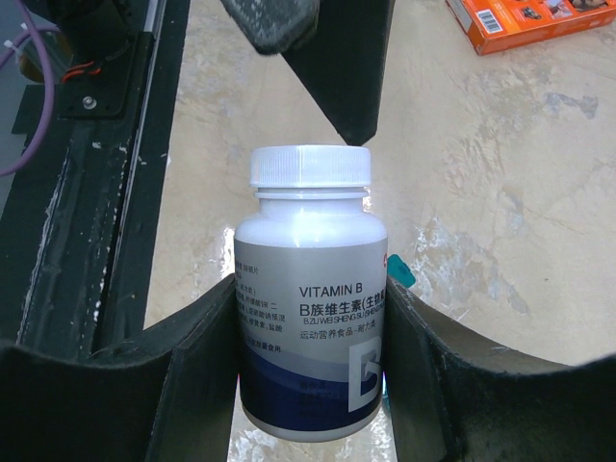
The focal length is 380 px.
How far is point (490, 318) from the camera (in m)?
0.33
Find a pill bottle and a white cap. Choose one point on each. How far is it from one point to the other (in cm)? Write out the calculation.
Pill bottle: at (311, 254), depth ≈ 10.1 cm
White cap: at (279, 166), depth ≈ 10.5 cm
Offset in the image plane ≈ 2.6 cm
Depth offset = 10.5 − 10.1 = 0.4 cm
Total distance = √(offset in the image plane² + depth offset²) = √(2.6² + 0.4²) = 2.6 cm
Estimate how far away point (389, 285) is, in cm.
13.0
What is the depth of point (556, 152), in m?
0.39
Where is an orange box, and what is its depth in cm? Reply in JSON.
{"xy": [495, 24], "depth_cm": 42.1}
